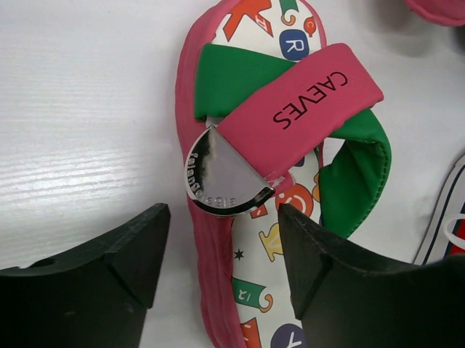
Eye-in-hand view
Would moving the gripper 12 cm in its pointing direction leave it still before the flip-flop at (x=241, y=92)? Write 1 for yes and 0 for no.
0
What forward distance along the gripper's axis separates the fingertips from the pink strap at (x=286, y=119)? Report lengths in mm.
27 mm from the fingertips.
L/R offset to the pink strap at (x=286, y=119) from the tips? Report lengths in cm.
My estimate is 3.1 cm right.
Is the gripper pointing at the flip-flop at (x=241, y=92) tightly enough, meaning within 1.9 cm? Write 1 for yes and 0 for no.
0
